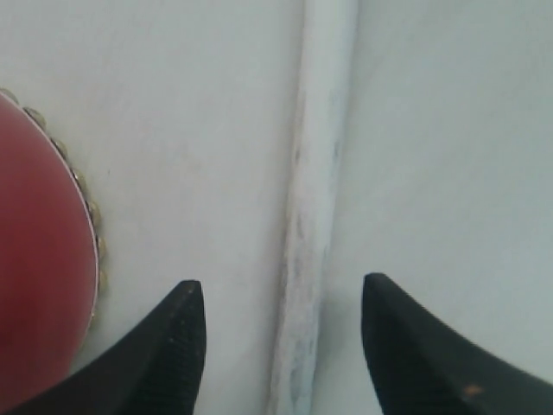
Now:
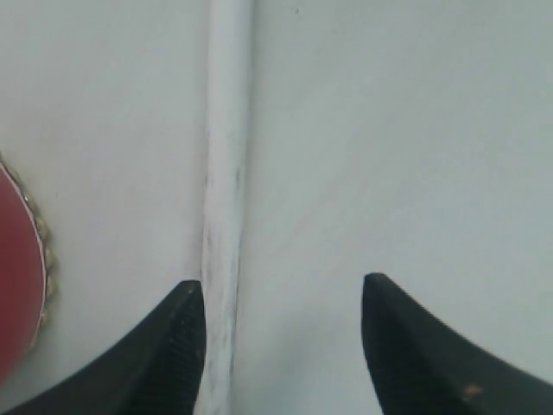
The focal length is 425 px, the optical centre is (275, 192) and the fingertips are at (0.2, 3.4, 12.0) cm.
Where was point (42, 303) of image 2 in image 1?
[94, 297]
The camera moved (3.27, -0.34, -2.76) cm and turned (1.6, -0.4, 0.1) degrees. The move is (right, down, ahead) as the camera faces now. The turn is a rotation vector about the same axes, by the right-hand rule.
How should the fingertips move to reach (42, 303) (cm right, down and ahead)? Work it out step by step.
Same point in image 1: (94, 297)
Lens distortion: small
Corrected for the turn = (94, 297) rotated by (-1.6, 0.4, -0.1) degrees = (96, 310)
Disparity in x = 96 − 42 = 54 px
Pixels from centre = 96 − 275 = -179 px
Depth = (focal length × move right − pixels from centre × move ahead) ÷ disparity = (425 × 3.27 − (-179) × (-2.76)) ÷ 54 = (1389.75 − 494.04) ÷ 54 = 895.71 ÷ 54 = 16.6 cm
Right of the camera = (x − centre x) × depth ÷ focal length = (42 − 275) × 16.6 ÷ 425 = -9.1 cm
Down from the camera = (y − centre y) × depth ÷ focal length = (303 − 192) × 16.6 ÷ 425 = 4.3 cm
From the fingertips = (right, down, depth) − fingertips = (-9.1, 4.3, 16.6) − (0.2, 3.4, 12.0) = (-9.3, 0.9, 4.6) cm
If I closed now, would that point be between the fingertips? no
